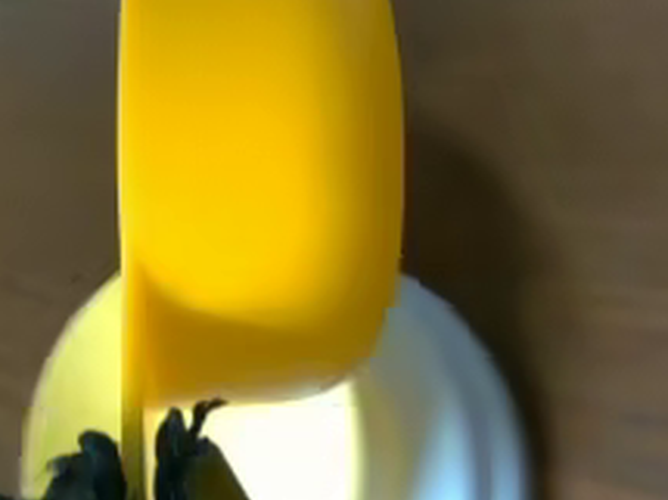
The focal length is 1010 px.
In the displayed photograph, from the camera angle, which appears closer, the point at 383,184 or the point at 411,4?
the point at 383,184

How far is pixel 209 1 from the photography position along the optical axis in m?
0.103

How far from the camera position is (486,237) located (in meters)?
0.345

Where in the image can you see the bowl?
(324, 498)

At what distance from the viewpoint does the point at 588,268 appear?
1.073ft

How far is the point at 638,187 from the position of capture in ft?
1.068

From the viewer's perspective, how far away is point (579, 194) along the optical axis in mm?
333

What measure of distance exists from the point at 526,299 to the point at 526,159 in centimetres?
4.6

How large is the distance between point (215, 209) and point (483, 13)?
0.284 meters

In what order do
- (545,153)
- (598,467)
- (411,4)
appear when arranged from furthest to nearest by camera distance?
(411,4) → (545,153) → (598,467)

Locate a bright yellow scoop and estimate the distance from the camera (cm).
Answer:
(262, 122), 10.1 cm

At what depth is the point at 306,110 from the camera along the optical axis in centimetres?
10.2

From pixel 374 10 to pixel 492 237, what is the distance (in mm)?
239

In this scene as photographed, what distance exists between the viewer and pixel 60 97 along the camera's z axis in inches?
18.49

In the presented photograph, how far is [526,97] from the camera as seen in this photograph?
350mm

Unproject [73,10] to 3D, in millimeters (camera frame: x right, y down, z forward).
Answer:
(-129, -119, 482)

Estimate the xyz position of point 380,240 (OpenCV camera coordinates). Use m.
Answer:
(0.004, -0.001, 0.106)

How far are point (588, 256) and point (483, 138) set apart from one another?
5.4cm
